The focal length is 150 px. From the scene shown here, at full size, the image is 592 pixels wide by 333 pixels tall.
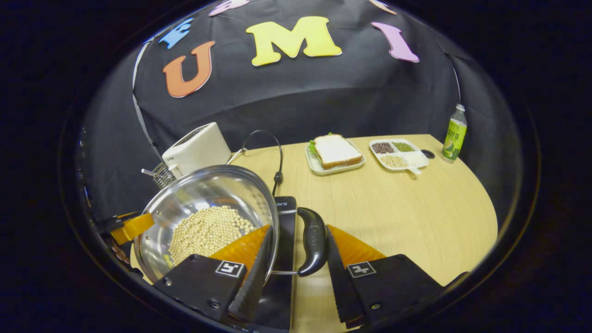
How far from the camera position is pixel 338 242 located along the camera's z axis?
103 mm

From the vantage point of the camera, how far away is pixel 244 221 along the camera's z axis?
0.202 m

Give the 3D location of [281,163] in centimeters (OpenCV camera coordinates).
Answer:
(-4.4, -2.1, 42.3)

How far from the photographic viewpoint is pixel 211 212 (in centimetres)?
22.1

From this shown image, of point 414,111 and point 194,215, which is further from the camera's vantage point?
point 414,111

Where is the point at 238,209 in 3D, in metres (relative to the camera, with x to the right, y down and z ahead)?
(-0.094, 0.072, 0.219)

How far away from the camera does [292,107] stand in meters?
0.546

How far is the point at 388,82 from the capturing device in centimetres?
42.6

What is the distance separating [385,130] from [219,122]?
76.0 centimetres

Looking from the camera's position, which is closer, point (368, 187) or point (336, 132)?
point (368, 187)

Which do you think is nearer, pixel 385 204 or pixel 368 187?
pixel 385 204

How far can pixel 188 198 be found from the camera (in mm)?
228

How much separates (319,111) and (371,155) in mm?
299

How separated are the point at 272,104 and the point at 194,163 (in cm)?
39.2

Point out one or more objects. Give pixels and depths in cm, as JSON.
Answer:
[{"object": "table", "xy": [397, 208], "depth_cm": 23.5}]

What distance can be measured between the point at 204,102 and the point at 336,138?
57.4cm

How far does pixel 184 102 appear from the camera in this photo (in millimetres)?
459

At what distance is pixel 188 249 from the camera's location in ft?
0.528
